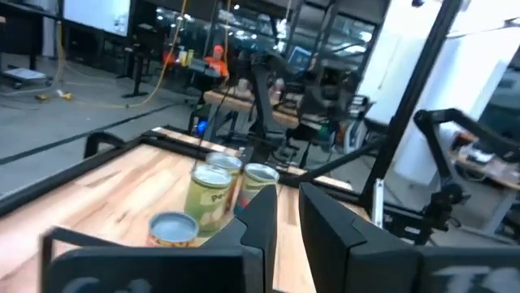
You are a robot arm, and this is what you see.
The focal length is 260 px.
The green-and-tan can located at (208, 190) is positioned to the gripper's left.
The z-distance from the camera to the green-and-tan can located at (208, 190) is 40 cm.
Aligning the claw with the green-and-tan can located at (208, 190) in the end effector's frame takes 9 cm to the left and 14 cm down.
